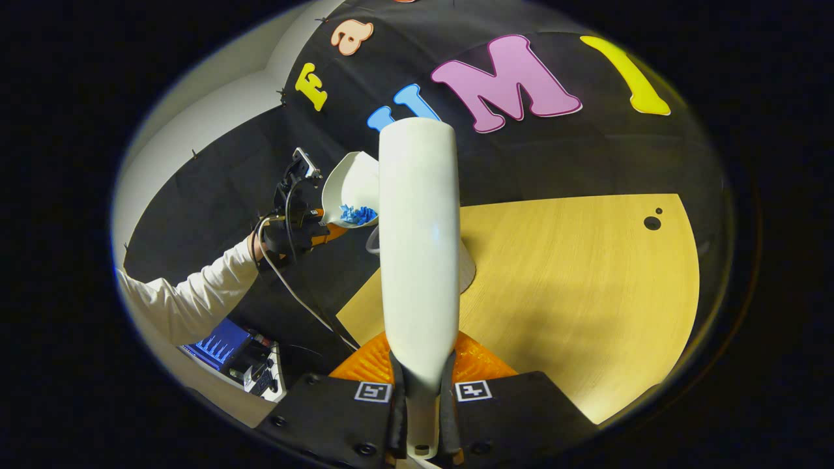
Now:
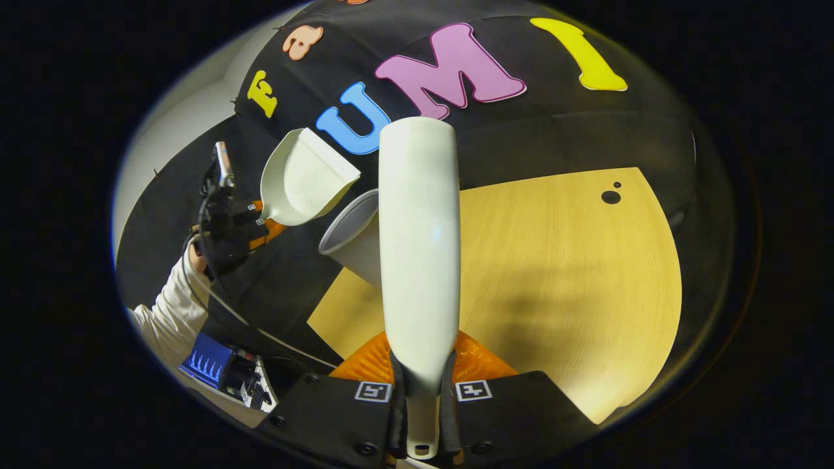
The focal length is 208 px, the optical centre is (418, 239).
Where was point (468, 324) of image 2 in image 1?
[505, 336]
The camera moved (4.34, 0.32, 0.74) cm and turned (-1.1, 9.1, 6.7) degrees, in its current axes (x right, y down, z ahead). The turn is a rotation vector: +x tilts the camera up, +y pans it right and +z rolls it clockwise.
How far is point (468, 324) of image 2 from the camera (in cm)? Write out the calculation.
Match in image 1: (505, 336)
Lens distortion: too large to triangulate
Estimated depth ≈ 39.6 cm
